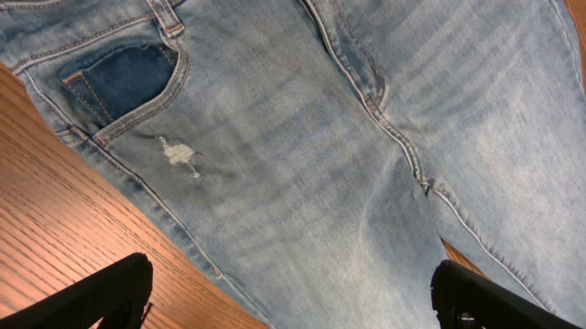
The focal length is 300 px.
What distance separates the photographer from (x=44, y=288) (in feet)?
0.752

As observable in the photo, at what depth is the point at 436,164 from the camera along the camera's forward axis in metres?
0.301

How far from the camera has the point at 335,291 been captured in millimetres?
301

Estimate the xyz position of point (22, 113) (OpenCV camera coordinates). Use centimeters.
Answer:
(-18.8, -3.6, 20.4)

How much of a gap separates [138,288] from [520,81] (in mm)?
379

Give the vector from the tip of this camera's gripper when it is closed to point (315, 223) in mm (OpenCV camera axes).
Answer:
(21, 21, 183)

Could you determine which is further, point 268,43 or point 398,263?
point 398,263

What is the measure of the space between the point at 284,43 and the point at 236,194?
130 millimetres

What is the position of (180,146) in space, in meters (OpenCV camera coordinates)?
(-0.089, -0.015, 0.233)

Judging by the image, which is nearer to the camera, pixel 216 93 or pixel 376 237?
pixel 216 93

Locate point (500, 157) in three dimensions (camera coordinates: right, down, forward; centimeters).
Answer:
(22.5, -0.8, 32.1)

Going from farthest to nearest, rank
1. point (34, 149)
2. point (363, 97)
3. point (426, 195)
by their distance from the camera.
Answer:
1. point (426, 195)
2. point (363, 97)
3. point (34, 149)

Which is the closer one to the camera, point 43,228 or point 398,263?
point 43,228

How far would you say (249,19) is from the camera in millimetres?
228

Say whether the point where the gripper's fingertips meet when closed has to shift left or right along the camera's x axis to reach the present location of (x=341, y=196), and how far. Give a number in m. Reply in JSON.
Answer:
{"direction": "right", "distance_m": 0.046}

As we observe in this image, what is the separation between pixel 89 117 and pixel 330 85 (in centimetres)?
18.6

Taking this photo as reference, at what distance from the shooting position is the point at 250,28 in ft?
0.751

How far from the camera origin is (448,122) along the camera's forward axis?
29.4 cm

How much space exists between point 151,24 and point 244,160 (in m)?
0.120

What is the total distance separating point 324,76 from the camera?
0.252 meters

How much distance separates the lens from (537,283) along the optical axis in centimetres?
38.2

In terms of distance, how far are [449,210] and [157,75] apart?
0.307 m

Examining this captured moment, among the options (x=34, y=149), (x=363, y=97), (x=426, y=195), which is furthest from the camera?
(x=426, y=195)

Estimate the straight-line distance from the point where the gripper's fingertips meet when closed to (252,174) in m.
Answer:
0.164

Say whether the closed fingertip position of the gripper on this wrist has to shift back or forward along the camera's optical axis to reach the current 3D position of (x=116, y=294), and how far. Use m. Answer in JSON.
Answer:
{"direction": "back", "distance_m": 0.018}

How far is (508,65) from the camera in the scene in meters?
0.299

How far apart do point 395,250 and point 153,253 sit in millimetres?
232
